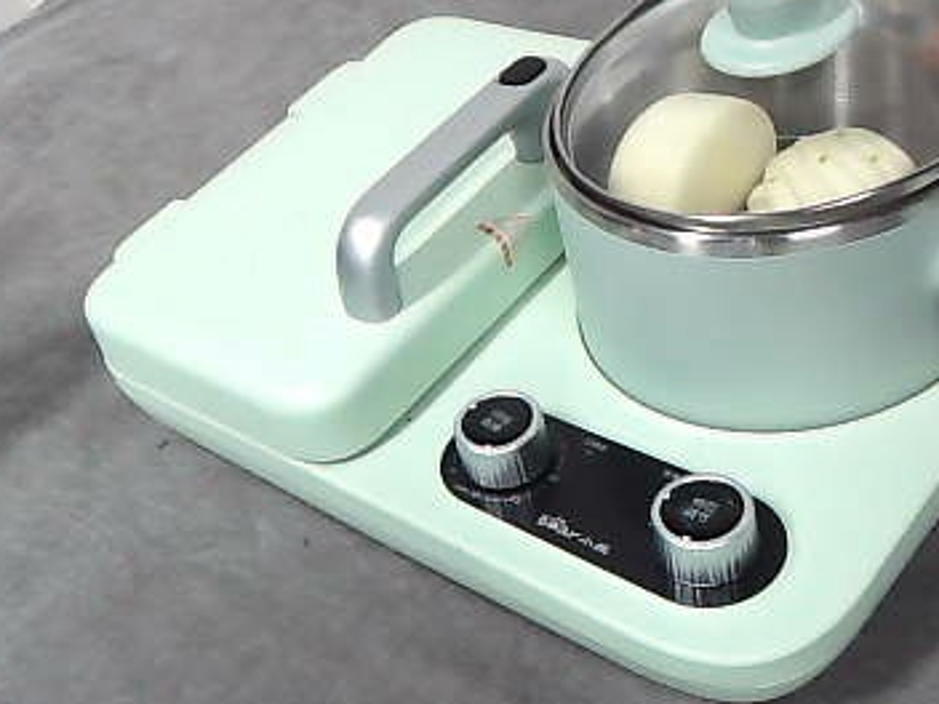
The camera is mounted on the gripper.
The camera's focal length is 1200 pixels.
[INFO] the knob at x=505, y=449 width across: 32 mm
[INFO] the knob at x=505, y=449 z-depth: 427 mm
